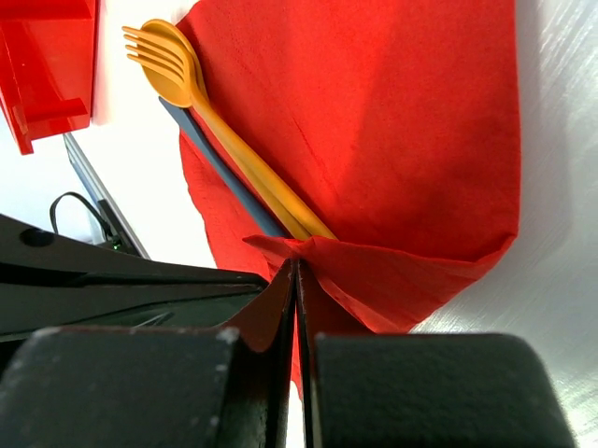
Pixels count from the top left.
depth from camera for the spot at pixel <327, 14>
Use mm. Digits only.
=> 111
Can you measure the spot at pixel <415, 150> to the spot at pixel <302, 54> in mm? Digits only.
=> 54
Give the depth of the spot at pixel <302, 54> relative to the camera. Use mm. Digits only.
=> 125
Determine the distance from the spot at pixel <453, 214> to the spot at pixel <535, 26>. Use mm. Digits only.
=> 47
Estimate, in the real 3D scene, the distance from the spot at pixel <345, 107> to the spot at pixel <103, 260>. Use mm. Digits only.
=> 97
